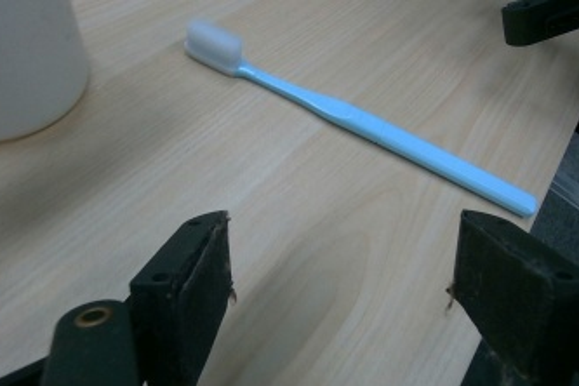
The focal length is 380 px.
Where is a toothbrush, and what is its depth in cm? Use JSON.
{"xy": [212, 46], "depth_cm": 17.7}
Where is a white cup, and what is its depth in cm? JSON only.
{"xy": [16, 56], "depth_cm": 11.6}
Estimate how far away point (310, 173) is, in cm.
16.8
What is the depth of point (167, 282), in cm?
6.6
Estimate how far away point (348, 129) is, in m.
0.183
